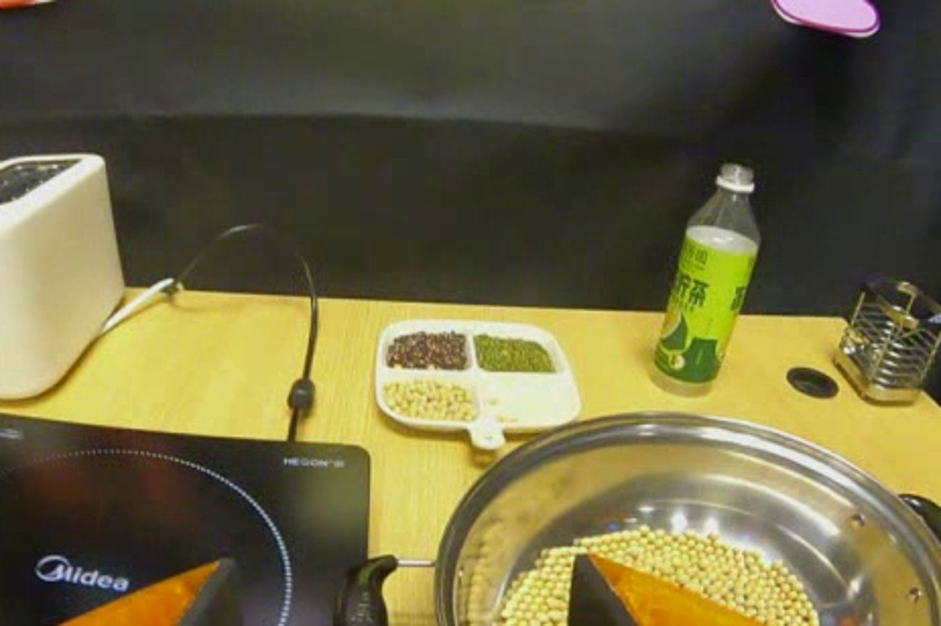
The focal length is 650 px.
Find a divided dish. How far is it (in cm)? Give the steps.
Pixel: (476, 366)
Opposite edges: (374, 385), (578, 385)
Span in pixels = 578 - 374 = 204 px
True span: about 15.6 cm
Distance = focal length * true span / span in pixels = 650 * 15.6 / 204 = 49.7 cm
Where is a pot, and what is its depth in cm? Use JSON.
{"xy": [702, 574], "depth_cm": 29.6}
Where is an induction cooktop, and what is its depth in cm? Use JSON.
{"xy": [82, 555], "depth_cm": 24.9}
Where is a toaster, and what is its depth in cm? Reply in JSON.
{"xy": [3, 271], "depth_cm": 38.2}
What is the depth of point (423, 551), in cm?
33.5
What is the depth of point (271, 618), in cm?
23.3
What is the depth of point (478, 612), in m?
0.253
